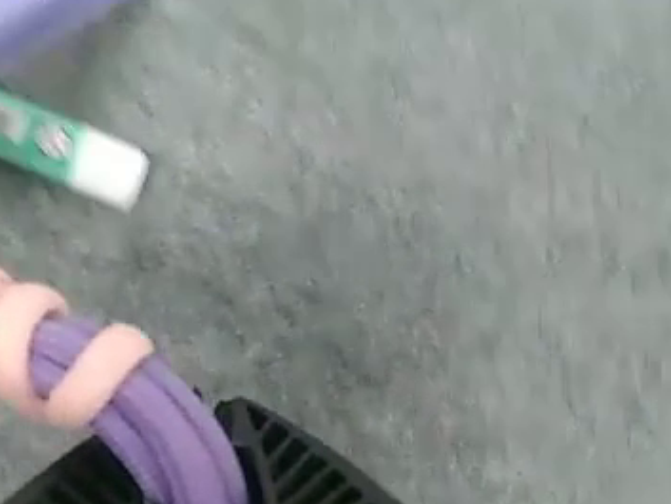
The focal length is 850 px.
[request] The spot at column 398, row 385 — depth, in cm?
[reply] 31 centimetres
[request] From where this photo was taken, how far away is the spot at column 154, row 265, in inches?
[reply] 11 inches
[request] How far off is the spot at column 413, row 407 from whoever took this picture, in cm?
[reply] 31 centimetres
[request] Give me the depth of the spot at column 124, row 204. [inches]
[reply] 11 inches
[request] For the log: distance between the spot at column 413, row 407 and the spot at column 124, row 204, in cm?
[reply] 12 centimetres
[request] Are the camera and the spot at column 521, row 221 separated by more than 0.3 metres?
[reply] Yes
